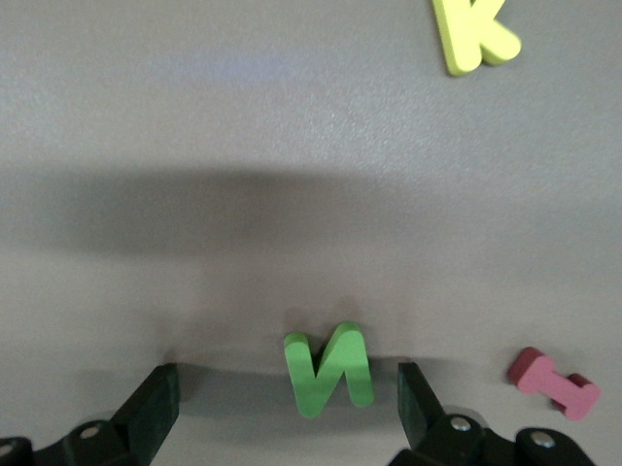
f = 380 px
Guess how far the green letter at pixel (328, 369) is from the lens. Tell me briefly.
About 138 mm from the camera.

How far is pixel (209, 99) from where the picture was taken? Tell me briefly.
127 mm, roughly.

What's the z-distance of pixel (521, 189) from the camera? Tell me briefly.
Roughly 136 mm from the viewpoint.

